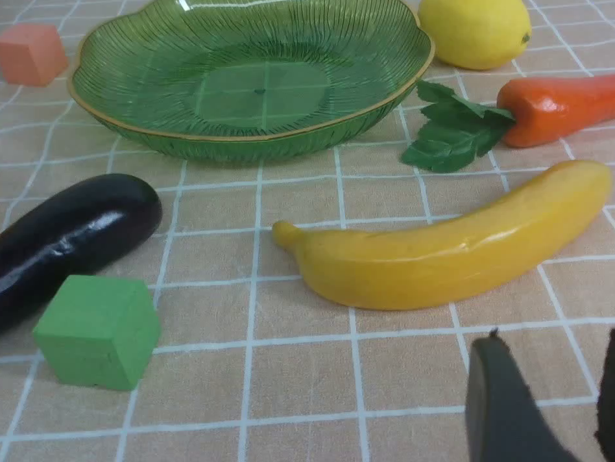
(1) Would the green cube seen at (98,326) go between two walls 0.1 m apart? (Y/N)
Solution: Y.
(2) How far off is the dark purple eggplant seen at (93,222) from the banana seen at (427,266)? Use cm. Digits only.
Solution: 16.3
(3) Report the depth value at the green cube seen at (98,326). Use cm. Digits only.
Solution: 23.6
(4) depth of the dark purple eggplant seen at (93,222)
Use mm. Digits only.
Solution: 290
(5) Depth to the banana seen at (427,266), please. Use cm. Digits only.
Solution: 26.0
